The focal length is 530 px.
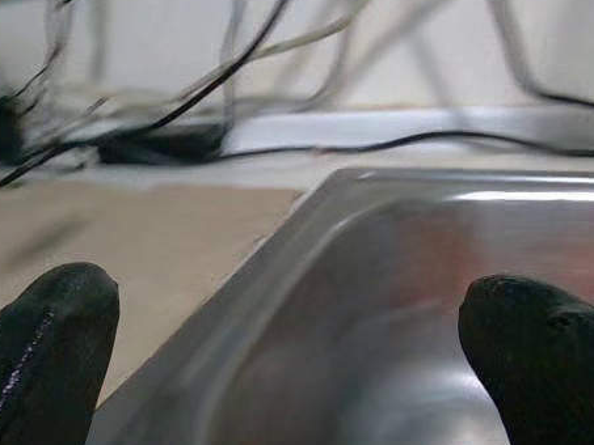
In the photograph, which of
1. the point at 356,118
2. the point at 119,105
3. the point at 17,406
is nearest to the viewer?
the point at 17,406

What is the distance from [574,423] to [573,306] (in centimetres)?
1.6

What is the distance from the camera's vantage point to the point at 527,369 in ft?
0.270

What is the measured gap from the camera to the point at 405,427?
1.322 feet

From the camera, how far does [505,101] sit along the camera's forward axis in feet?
1.546

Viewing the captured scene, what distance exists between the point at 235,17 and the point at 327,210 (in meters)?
0.239

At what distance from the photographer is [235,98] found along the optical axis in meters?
0.535

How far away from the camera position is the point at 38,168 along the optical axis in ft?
1.729

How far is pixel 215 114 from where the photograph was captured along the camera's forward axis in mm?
538

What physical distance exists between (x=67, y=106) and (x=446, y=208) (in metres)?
0.454

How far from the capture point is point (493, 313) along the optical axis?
0.092 metres

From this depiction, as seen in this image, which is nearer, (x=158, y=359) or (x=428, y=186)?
(x=158, y=359)

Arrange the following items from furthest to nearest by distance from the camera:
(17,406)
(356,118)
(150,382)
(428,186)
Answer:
(356,118) → (428,186) → (150,382) → (17,406)

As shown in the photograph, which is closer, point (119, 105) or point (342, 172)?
point (342, 172)

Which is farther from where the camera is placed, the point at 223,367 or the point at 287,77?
the point at 287,77

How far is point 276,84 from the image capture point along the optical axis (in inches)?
20.84

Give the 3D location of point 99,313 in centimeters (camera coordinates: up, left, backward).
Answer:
(-1.5, 3.3, -8.6)

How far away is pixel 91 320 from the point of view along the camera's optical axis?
3.19 inches

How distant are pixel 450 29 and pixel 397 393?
0.306 m

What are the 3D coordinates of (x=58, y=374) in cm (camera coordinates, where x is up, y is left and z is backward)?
(-2.1, 3.3, -6.8)

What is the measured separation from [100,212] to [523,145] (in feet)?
1.157

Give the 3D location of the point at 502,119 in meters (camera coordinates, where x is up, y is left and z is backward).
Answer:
(0.088, -0.176, -0.469)

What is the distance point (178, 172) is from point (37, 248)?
0.584 ft
